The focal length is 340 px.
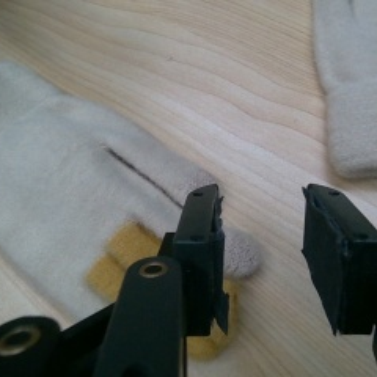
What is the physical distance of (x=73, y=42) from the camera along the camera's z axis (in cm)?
24.3

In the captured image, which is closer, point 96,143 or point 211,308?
point 211,308

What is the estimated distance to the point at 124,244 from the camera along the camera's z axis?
6.01 inches

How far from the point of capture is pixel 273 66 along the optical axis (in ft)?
0.665

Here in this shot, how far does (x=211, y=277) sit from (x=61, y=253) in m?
0.107

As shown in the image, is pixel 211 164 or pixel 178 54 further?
pixel 178 54

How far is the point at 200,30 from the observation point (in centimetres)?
22.7

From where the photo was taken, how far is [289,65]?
0.201 meters

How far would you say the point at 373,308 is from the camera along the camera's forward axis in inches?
2.69

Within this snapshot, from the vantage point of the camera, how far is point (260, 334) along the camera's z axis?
145mm

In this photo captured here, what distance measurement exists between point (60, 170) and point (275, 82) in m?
0.127

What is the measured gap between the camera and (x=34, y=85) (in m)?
0.204

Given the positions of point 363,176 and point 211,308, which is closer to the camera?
point 211,308

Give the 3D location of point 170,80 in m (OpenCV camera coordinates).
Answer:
(-0.011, -0.066, 0.213)

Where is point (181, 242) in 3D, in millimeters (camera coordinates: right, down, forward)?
(-1, 11, 73)

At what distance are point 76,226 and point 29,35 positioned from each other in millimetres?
168

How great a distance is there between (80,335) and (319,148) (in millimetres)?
150
